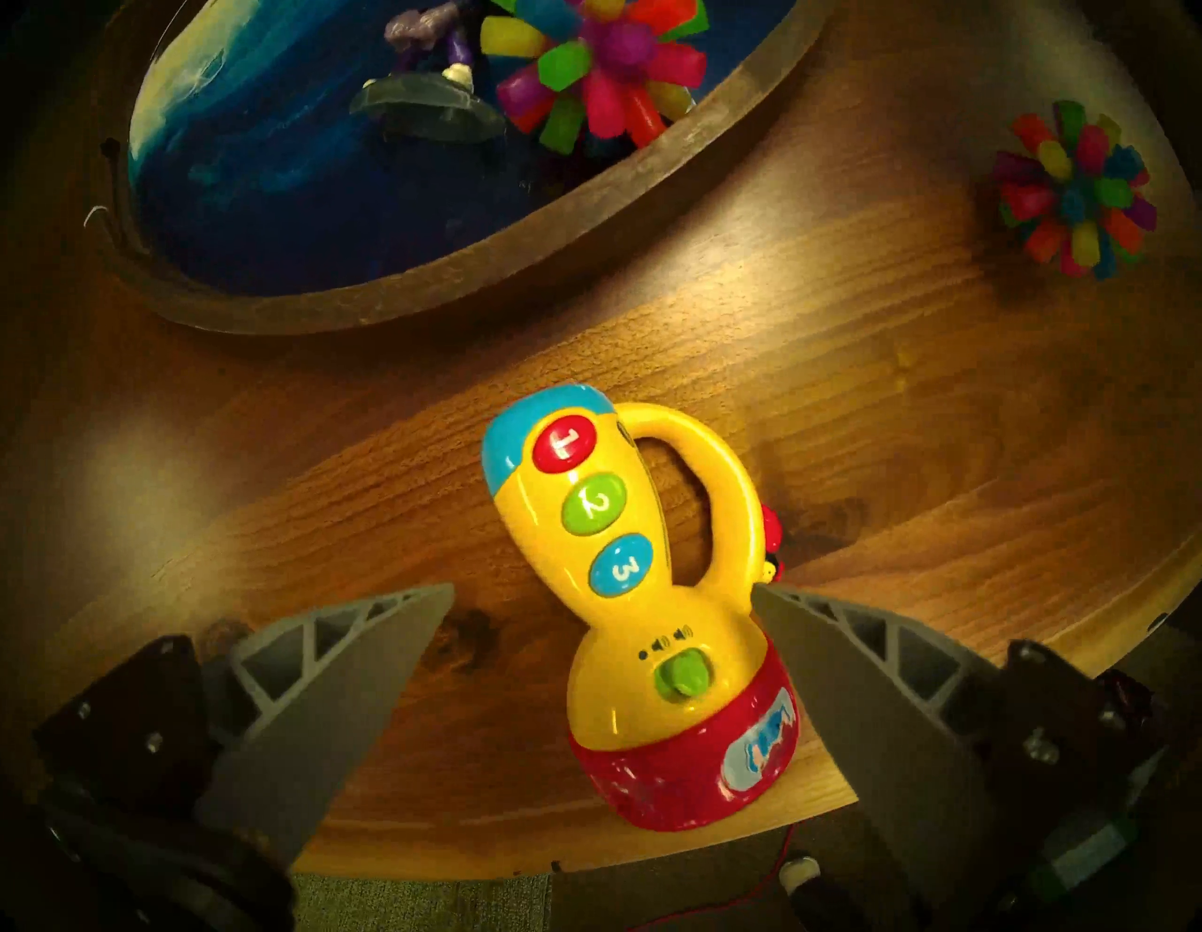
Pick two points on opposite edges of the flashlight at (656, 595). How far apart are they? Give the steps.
Real size ≈ 13.8 cm
Edge pixels: (590, 387), (727, 815)
Apparent size = √((727 - 590)² + (815 - 387)²) = 449 px
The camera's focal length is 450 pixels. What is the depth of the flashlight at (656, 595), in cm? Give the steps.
Distance from the camera = focal length · real size / apparent size = 450 · 13.8 / 449 = 13.8 cm
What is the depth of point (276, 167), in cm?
18.0
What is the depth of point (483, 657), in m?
0.208
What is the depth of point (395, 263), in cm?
18.1
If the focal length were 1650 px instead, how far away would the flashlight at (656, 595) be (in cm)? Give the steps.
Distance from the camera = focal length · real size / apparent size = 1650 · 13.8 / 449 = 50.7 cm
